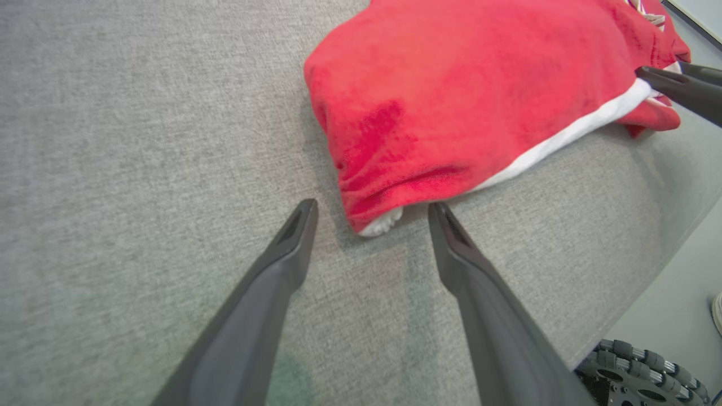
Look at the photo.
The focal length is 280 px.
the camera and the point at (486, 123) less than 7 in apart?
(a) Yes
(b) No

(a)

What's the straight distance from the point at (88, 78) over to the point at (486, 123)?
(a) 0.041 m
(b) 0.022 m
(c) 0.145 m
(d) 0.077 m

(c)

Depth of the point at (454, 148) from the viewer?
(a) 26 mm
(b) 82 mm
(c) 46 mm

(b)

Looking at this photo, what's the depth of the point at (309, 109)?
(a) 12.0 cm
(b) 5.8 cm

(a)

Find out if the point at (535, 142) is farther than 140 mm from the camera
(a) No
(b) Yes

(a)

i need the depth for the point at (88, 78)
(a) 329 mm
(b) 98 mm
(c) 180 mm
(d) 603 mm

(b)

